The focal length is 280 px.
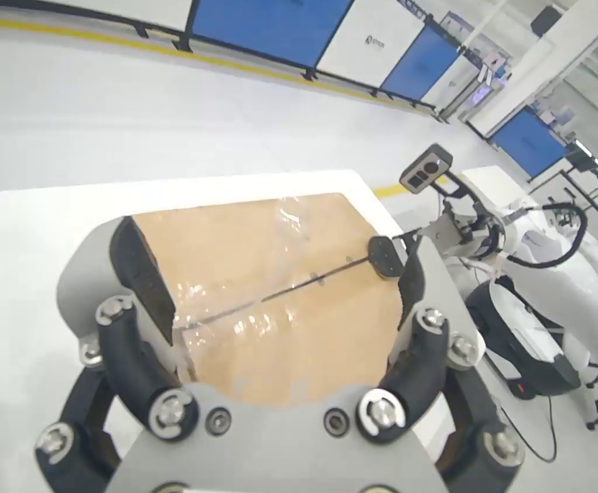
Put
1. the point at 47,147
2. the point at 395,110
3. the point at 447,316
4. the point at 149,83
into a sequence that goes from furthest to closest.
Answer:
the point at 395,110 > the point at 149,83 > the point at 47,147 > the point at 447,316

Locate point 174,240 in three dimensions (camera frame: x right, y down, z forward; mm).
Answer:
(-114, -6, 249)

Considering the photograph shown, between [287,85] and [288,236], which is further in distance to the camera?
[287,85]

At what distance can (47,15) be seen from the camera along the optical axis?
1475 millimetres

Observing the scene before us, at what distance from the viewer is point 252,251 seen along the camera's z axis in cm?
28.8

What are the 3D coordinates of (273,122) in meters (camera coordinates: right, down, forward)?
(-0.202, -0.997, 2.166)

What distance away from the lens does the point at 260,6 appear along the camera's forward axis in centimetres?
214.7

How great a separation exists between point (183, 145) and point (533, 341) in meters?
2.23

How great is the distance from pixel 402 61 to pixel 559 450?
4.17 m

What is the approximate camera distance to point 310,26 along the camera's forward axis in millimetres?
2547

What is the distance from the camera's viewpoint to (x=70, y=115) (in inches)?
47.70

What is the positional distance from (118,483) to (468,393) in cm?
8.4

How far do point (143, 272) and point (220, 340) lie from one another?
0.493ft

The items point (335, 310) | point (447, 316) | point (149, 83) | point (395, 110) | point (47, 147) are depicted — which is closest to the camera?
point (447, 316)

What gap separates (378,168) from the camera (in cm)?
267.7

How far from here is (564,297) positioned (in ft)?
1.27

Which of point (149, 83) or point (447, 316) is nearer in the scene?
point (447, 316)

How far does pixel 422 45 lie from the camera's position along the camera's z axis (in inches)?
137.44

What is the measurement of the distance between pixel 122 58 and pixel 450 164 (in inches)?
86.05

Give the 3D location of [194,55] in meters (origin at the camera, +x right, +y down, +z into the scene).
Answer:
(-0.859, -1.580, 2.108)

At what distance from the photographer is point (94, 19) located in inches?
66.29

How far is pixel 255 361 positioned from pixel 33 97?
5.750ft

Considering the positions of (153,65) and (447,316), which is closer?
(447,316)
